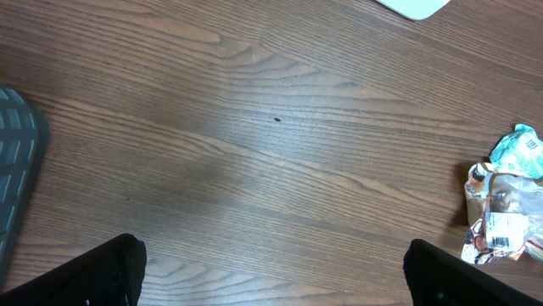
Determine whether the white label seen at (506, 225) is within 6.7 inches of the end-effector fingertips. (yes/no) -> no
